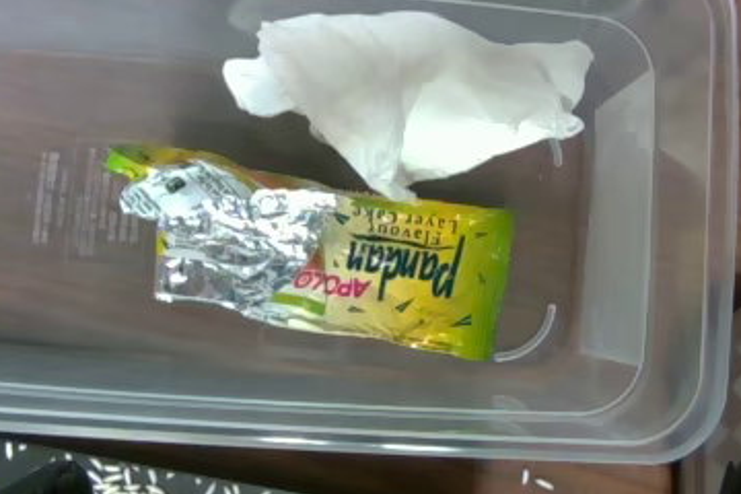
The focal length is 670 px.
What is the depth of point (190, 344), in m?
0.254
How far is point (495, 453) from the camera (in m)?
0.161
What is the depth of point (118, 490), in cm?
24.6
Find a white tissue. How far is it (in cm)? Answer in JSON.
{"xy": [427, 99], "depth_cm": 20.7}
